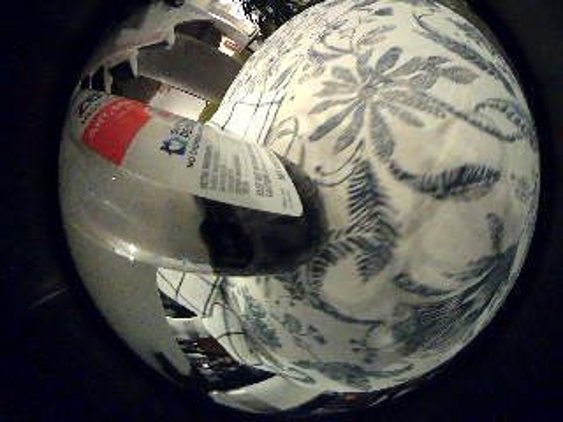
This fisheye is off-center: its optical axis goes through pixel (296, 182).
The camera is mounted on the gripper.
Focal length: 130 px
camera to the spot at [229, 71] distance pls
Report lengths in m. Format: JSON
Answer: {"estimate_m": 1.128}
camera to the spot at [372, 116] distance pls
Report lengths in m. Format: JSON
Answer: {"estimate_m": 0.072}
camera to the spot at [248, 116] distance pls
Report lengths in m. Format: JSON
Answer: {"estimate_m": 0.196}
